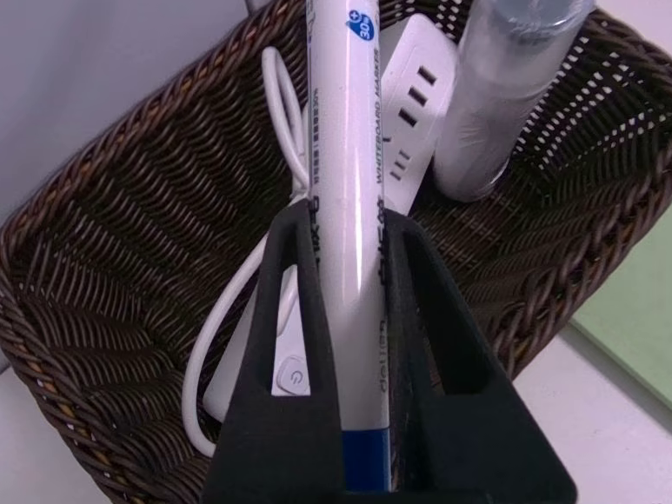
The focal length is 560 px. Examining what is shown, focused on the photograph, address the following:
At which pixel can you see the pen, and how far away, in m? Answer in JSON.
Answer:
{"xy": [344, 142], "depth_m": 0.130}

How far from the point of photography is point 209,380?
0.941ft

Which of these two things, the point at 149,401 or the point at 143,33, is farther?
the point at 149,401

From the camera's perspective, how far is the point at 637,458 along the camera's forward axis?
29.5cm

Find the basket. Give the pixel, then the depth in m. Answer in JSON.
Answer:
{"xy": [95, 272], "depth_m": 0.282}

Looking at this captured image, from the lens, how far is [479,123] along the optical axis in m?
0.253

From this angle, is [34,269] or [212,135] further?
[212,135]

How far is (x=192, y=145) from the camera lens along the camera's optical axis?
0.919 feet

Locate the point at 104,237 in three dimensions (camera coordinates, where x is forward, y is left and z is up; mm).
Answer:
(275, 116, 7)

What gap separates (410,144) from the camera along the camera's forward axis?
29.9cm

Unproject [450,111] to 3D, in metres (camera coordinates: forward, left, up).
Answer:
(0.267, -0.054, 0.066)

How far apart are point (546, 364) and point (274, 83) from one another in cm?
20.8

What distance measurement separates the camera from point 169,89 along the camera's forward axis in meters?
0.258

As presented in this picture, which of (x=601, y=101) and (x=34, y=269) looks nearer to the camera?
(x=34, y=269)

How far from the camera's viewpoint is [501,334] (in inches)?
8.61

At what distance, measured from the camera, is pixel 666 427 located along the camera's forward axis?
0.299 metres

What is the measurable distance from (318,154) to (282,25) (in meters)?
0.168

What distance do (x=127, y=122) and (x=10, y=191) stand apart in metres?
0.060

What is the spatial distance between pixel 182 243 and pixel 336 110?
8.40 inches
